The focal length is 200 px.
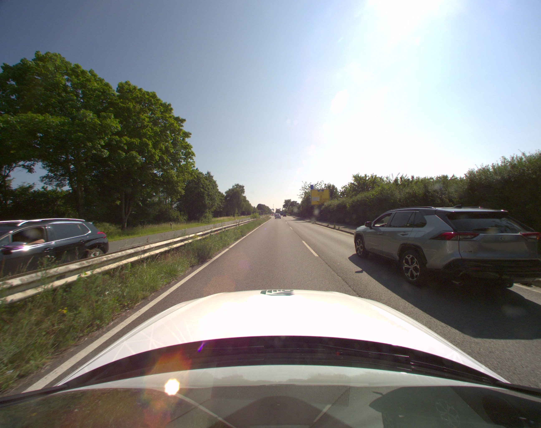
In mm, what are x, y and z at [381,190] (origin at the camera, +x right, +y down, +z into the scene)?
(8499, -1734, 16063)

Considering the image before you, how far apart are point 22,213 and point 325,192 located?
41868 millimetres

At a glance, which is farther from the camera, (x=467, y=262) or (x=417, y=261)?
(x=417, y=261)

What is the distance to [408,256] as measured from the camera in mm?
4358

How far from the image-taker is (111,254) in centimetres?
434

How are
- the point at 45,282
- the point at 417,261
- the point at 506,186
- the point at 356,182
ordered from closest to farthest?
the point at 45,282 → the point at 417,261 → the point at 506,186 → the point at 356,182

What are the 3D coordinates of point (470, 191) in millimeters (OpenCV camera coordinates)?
(8540, -908, 8794)

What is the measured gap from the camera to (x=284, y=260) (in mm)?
6659

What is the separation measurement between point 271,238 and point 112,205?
2343 centimetres

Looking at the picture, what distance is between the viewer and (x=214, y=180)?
52.9 meters

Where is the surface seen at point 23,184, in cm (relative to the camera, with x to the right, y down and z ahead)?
(-2953, -327, 2387)

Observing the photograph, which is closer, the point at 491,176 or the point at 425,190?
the point at 491,176

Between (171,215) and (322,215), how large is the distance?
36.9m

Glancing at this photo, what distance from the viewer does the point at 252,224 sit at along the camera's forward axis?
21.6 m

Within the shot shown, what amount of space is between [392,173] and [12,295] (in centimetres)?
2121

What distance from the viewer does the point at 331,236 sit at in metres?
13.4

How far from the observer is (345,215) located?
23.7 m

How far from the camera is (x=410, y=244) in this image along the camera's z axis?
4.37 m

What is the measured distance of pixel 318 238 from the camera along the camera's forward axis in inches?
471

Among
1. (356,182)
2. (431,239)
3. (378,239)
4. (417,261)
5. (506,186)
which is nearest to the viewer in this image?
(431,239)

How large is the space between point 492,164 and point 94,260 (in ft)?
43.6

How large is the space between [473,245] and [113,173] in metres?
31.1

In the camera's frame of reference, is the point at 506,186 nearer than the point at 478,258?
No
